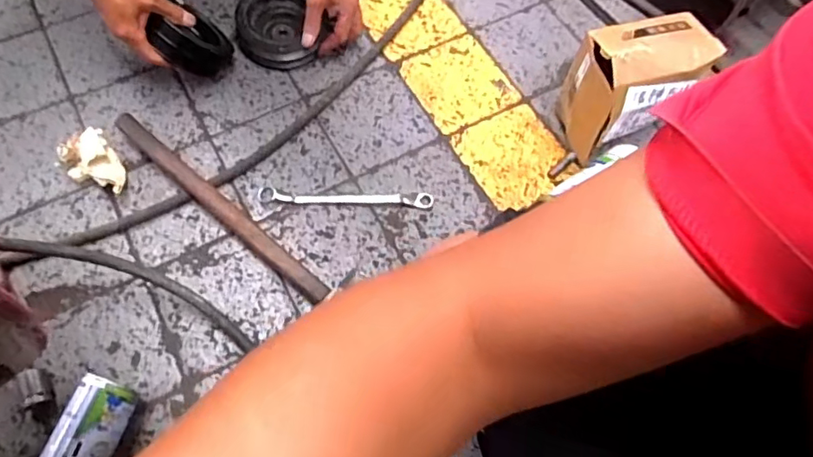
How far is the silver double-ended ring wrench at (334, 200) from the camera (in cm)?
74.0
